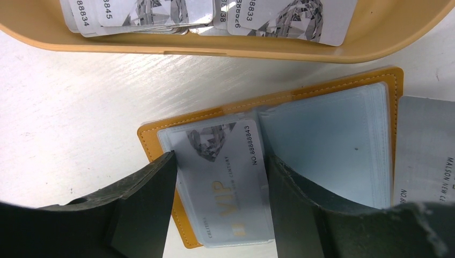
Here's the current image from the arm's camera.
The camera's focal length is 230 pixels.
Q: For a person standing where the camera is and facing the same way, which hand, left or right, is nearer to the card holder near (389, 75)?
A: right
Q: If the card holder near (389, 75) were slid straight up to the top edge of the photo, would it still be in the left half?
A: no
